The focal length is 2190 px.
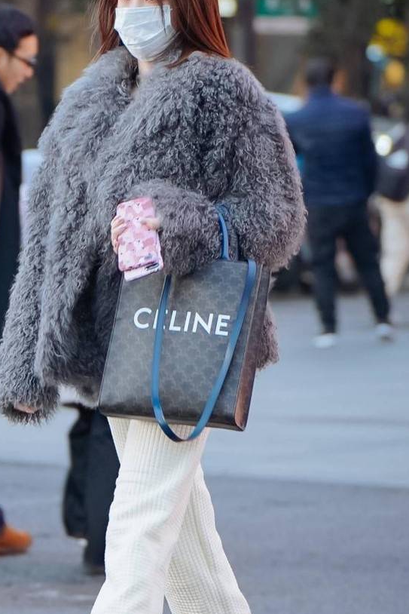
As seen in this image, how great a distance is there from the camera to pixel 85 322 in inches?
186

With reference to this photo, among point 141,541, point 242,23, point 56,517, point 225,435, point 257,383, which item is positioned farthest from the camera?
point 242,23

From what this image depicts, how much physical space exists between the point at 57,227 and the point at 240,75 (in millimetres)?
508

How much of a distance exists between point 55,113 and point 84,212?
334 mm

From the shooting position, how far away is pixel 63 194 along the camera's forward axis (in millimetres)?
4693

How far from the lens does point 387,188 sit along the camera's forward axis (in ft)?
58.7

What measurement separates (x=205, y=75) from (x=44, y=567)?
334 cm

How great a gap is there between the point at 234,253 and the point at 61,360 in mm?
440

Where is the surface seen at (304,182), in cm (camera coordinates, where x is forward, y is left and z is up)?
(1657, -76, 94)

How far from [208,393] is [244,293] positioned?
0.22 m

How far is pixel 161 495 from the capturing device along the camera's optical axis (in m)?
4.56

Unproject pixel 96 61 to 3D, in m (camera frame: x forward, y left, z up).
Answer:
(4.86, 0.24, 0.55)

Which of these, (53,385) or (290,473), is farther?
(290,473)

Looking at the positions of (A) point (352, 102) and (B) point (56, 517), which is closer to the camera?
(B) point (56, 517)

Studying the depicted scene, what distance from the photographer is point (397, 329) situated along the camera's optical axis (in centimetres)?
1716

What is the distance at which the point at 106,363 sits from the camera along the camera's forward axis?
4556mm

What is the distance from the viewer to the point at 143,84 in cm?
469

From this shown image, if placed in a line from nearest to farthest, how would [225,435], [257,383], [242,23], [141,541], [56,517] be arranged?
[141,541], [56,517], [225,435], [257,383], [242,23]

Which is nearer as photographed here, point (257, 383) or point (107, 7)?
point (107, 7)

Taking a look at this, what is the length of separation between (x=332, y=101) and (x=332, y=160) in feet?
1.51

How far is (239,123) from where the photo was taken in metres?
4.62

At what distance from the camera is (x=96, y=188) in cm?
464

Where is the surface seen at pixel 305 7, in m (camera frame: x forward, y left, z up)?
(28.50, -1.31, 3.88)
